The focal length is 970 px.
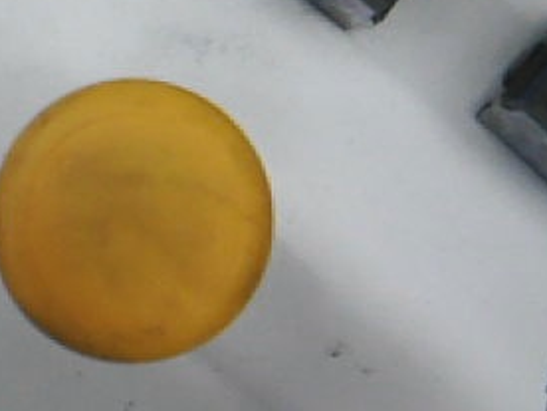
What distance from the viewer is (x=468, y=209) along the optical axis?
8.44 inches

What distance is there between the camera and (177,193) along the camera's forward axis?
0.130 meters

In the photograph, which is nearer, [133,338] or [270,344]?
[133,338]

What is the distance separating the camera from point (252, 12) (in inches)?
8.10

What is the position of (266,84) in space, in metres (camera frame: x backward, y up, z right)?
(-0.206, 0.026, -0.001)

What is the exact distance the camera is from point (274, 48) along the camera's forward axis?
0.207 m

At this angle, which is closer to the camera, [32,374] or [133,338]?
[133,338]

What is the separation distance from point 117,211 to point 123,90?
0.016m

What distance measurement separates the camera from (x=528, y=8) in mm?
215

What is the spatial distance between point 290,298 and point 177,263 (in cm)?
8.1

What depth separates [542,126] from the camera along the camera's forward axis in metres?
0.189

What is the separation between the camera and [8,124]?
19.7 cm

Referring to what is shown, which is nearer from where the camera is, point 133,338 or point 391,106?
point 133,338

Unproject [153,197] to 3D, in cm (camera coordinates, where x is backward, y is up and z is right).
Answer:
(-12.9, 0.1, -1.6)

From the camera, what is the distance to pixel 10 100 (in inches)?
7.77

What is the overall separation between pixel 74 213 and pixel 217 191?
0.019 m

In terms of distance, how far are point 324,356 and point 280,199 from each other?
0.114ft

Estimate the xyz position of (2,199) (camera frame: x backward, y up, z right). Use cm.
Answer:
(-12.8, 0.1, -3.6)

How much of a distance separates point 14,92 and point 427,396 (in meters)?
0.109

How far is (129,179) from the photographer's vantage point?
12.9 centimetres

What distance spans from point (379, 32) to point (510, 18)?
3.0 cm
